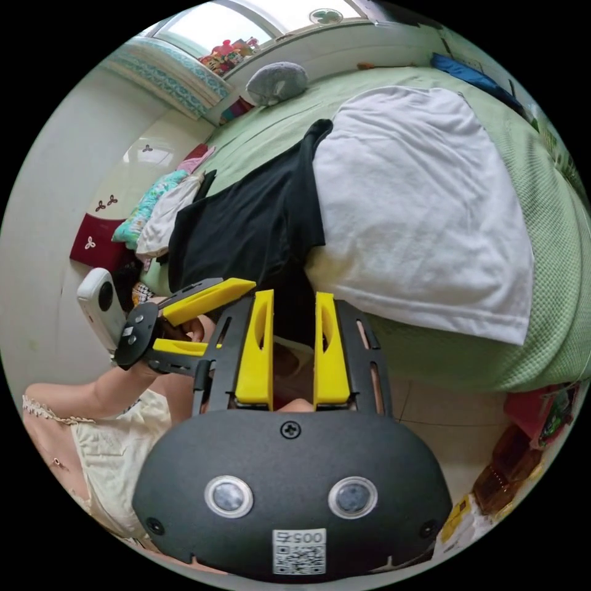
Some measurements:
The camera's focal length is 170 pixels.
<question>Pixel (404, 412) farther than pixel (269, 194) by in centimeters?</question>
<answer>17.2cm</answer>
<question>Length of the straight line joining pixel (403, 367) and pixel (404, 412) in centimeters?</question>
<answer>50.3cm</answer>
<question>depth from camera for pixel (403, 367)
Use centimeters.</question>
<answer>17.7cm</answer>
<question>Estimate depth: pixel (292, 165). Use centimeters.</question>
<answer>27.6cm</answer>
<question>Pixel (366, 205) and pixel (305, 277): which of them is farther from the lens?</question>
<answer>Pixel (305, 277)</answer>
